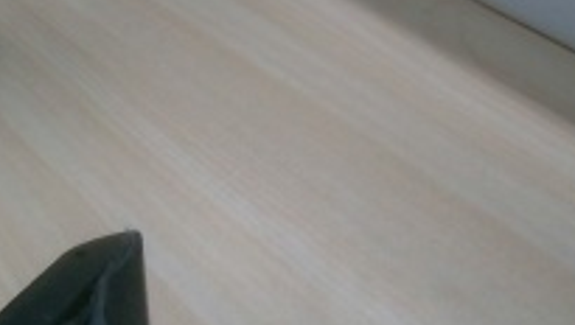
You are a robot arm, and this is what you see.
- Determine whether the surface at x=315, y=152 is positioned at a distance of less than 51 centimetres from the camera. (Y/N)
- Y
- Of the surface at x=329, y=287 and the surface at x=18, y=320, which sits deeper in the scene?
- the surface at x=329, y=287
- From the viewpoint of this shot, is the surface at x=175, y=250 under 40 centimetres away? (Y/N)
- Y
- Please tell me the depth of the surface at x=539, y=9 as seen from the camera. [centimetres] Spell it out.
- twenty-one centimetres
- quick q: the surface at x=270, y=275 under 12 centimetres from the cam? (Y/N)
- N
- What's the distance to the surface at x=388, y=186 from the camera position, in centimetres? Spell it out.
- nineteen centimetres
